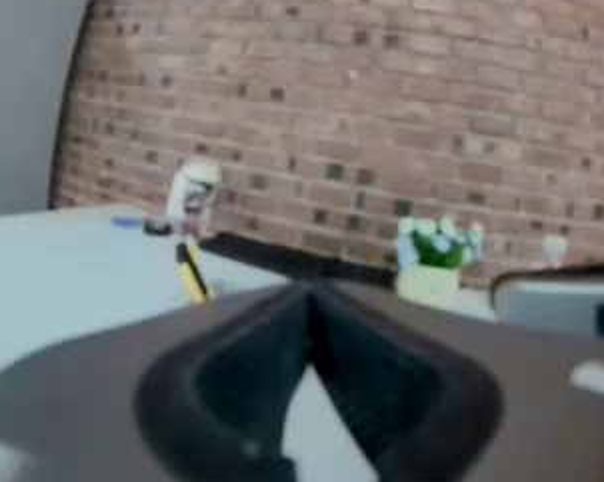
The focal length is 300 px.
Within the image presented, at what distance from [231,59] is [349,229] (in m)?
0.55

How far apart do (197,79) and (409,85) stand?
1.890ft

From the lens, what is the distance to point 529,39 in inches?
20.40

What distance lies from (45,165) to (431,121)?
1.20 meters

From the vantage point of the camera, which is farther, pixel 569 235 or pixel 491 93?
pixel 569 235

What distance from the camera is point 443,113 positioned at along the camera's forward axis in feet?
2.03

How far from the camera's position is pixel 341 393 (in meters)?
0.10

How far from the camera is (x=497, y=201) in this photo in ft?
2.13

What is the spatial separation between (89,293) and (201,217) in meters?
0.31

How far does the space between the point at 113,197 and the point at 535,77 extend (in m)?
1.26

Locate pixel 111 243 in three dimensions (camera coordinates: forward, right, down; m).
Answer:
(0.602, -0.405, 0.025)

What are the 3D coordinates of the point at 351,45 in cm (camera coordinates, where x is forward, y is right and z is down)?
(61.7, 12.4, -46.8)

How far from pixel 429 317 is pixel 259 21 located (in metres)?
0.83

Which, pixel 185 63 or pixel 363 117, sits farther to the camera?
pixel 185 63

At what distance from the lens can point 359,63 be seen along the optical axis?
62.7 centimetres

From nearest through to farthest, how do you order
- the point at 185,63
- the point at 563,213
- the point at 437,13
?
the point at 437,13 < the point at 563,213 < the point at 185,63

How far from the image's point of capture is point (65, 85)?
2.513 feet

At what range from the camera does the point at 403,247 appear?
576 millimetres

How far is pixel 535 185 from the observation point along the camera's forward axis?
2.035ft

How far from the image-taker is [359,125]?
669 mm

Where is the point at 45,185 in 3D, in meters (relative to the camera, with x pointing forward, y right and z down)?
(0.852, -0.881, -0.126)

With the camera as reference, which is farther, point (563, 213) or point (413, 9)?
point (563, 213)

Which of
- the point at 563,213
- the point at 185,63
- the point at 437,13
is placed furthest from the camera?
the point at 185,63
